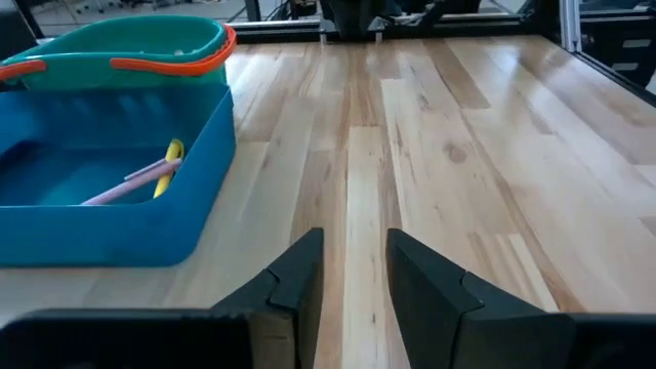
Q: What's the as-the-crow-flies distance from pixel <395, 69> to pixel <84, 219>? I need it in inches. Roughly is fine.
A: 18 inches
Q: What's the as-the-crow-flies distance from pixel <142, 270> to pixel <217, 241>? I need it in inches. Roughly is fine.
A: 2 inches
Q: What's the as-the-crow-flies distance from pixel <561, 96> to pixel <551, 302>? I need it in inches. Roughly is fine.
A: 13 inches
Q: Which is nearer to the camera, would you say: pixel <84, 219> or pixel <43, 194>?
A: pixel <84, 219>
